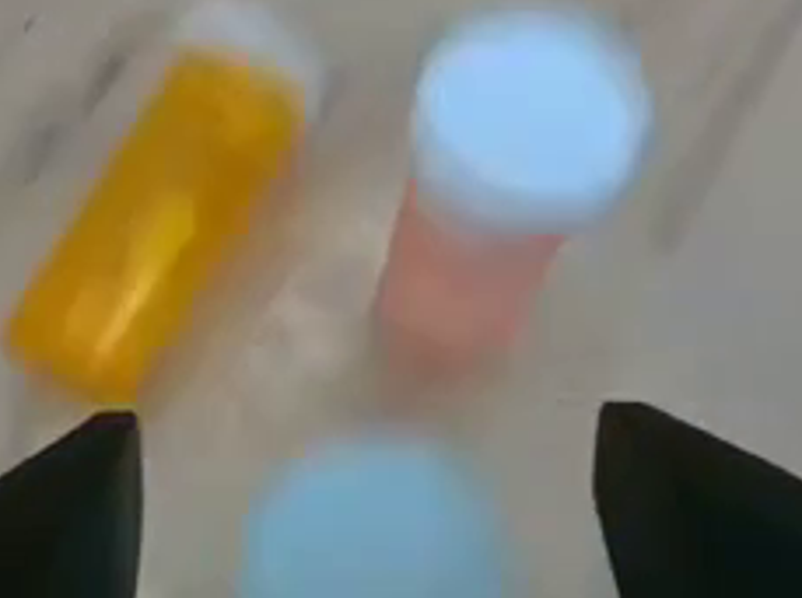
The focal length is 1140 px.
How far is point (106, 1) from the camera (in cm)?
21.4
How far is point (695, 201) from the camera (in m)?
0.200
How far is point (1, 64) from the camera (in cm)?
20.9
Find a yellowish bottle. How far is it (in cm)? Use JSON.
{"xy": [204, 155], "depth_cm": 17.5}
